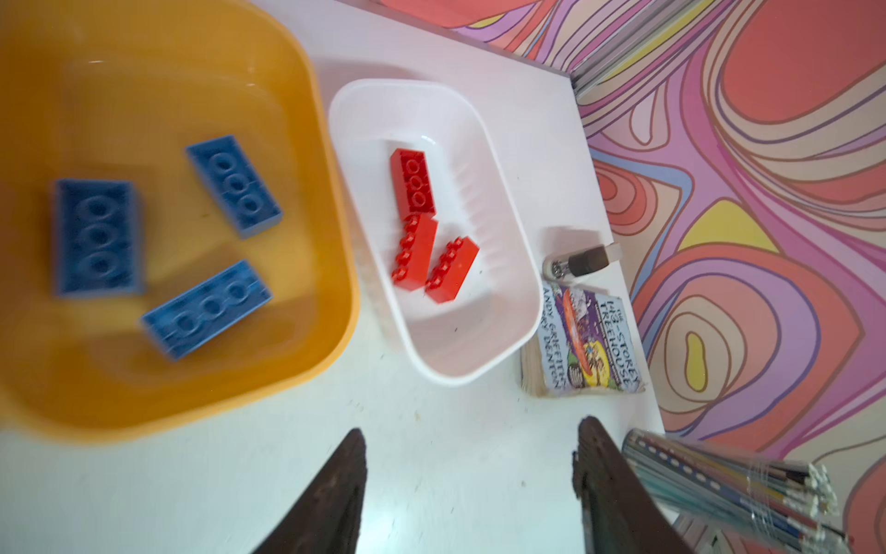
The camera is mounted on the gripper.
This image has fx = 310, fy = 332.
- To help someone find the glossy red rectangular plastic brick near (410, 176), should I tell them to look right of the blue brick near (241, 195) in the image?
- yes
- If a person has spotted the glossy red rectangular plastic brick near (410, 176), is looking rightward in the picture the right advice for finding the blue brick near (241, 195)?
- no
